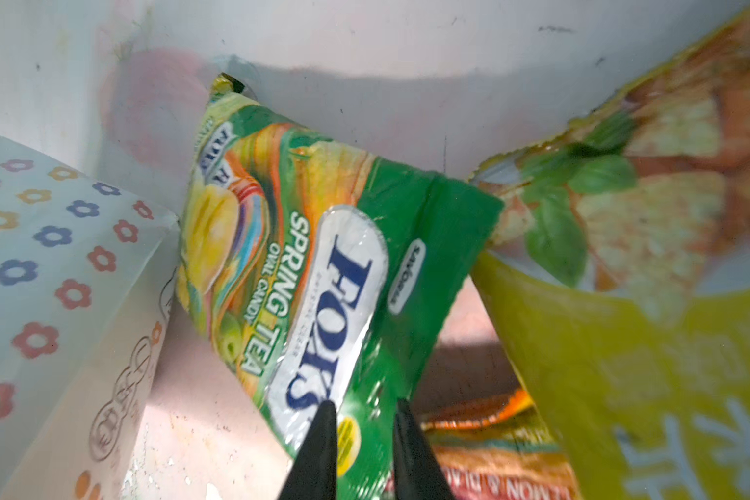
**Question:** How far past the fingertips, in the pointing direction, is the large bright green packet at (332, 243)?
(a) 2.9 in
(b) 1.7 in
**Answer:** b

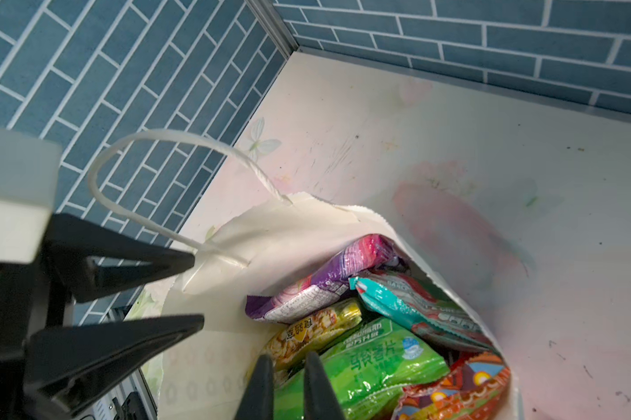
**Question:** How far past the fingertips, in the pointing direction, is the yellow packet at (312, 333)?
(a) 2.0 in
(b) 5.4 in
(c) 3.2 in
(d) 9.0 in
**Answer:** b

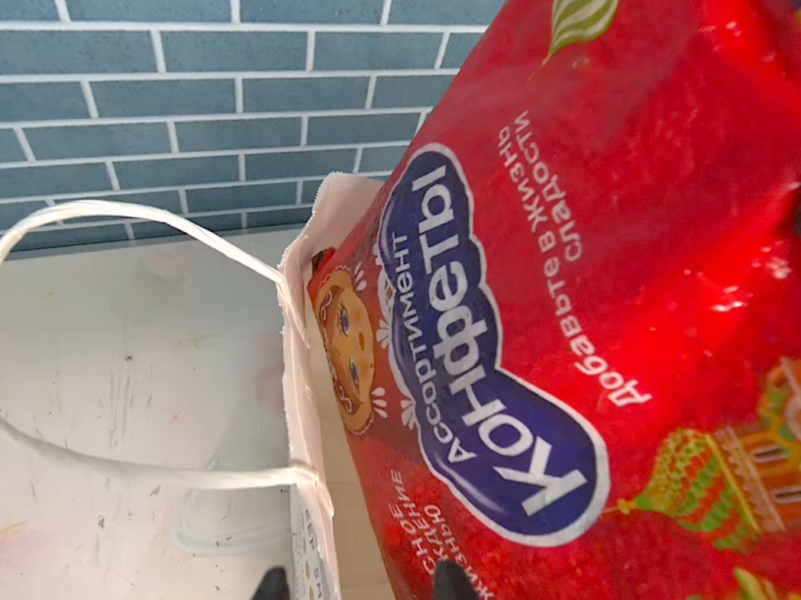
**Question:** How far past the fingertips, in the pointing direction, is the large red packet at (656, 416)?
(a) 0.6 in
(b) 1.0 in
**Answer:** b

